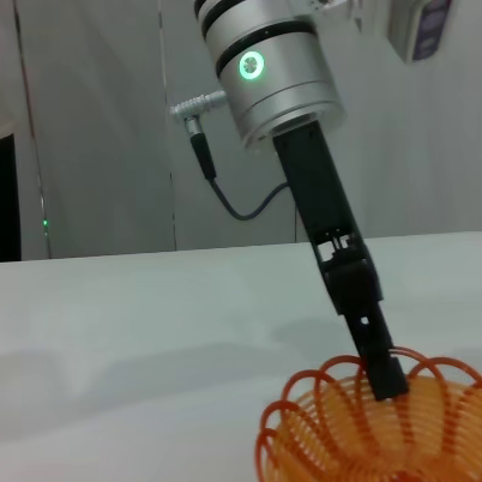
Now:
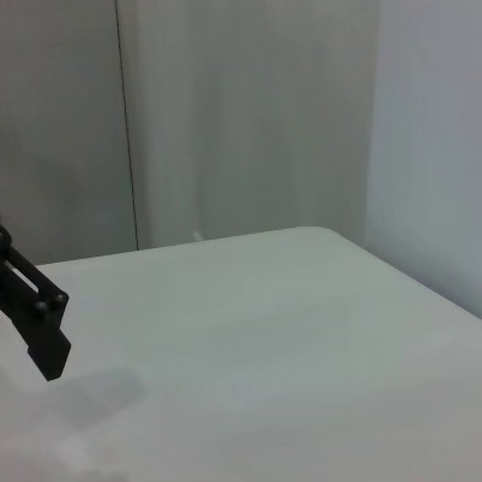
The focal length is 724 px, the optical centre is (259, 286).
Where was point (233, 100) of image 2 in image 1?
[409, 116]
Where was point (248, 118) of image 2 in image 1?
[423, 133]
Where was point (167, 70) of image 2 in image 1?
[344, 90]
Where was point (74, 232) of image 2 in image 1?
[240, 240]
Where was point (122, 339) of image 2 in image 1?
[305, 309]
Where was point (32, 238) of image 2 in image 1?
[203, 243]
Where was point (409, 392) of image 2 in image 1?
out of view
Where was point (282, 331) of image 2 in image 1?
[452, 316]
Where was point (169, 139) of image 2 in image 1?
[340, 156]
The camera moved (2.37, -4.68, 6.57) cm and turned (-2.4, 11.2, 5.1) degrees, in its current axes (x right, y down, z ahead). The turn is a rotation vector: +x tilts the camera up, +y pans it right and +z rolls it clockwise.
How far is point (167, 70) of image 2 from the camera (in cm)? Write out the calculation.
Match in image 1: (344, 90)
Lens distortion: small
Without the rotation = (344, 90) rotated by (2.4, -11.2, -5.1) degrees = (183, 57)
Disparity in x = 183 − 167 = 16 px
Pixels from centre = 183 − 259 = -76 px
Depth = (focal length × move right − pixels from centre × move ahead) / disparity = (724 × 2.37 − (-76) × 6.57) / 16 = (1715.88 − (-499.32)) / 16 = 2215.2 / 16 = 138.4 cm
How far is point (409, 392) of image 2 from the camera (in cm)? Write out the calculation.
Match in image 1: out of view, so can't triangulate
Depth by eye ≈ 50.8 cm
